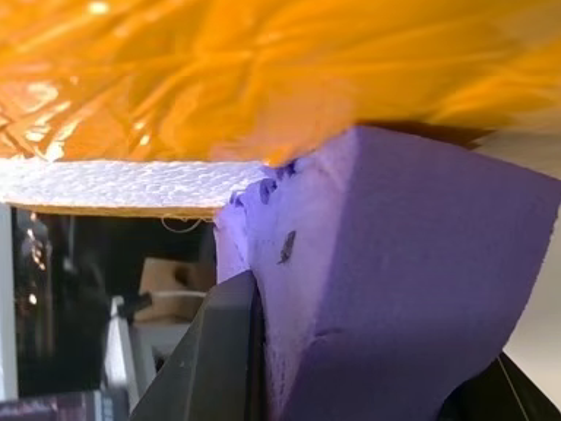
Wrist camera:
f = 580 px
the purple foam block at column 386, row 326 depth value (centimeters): 6
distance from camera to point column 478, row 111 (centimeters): 6
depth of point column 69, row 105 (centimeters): 6
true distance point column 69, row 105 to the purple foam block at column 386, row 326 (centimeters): 4
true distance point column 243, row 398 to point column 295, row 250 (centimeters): 2
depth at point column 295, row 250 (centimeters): 7
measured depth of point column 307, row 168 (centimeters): 7
